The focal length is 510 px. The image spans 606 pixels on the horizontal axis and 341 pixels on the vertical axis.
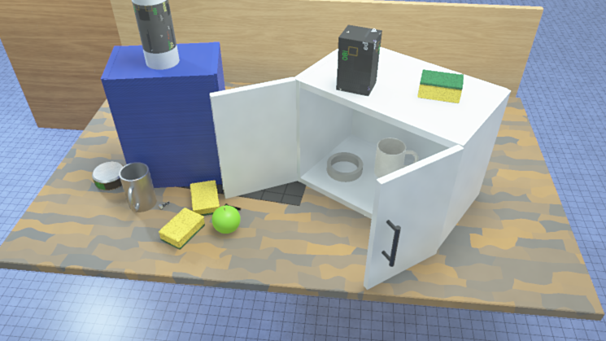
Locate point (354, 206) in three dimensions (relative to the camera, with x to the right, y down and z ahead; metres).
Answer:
(0.129, 0.090, 1.286)

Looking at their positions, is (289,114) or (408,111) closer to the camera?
(408,111)

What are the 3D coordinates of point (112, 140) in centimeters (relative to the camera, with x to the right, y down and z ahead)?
(-56.6, -8.9, 151.9)

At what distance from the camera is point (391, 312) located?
1.875 meters

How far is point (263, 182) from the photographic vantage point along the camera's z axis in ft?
4.379

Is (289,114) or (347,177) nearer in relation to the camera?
(289,114)

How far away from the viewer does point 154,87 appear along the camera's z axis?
1.162 metres

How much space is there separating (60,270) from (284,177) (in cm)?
57.9

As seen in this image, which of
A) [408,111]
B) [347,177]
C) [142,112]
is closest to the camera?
[408,111]

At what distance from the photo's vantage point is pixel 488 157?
124.0 cm

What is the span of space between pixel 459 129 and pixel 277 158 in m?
0.471

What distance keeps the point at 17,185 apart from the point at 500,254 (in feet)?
7.177

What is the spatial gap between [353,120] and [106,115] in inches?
30.70

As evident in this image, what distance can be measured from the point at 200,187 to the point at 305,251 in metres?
0.331

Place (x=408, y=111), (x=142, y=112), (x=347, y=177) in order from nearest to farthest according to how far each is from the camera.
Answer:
(x=408, y=111) < (x=142, y=112) < (x=347, y=177)

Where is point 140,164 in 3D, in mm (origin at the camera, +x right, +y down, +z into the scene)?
(-406, -14, 1274)

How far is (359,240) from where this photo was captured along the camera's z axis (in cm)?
121.6

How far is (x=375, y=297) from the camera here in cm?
110.6

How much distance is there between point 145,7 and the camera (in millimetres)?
1078

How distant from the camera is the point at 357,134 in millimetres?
1499

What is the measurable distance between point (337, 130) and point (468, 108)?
43.0 cm

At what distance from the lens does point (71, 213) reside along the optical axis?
1286 mm
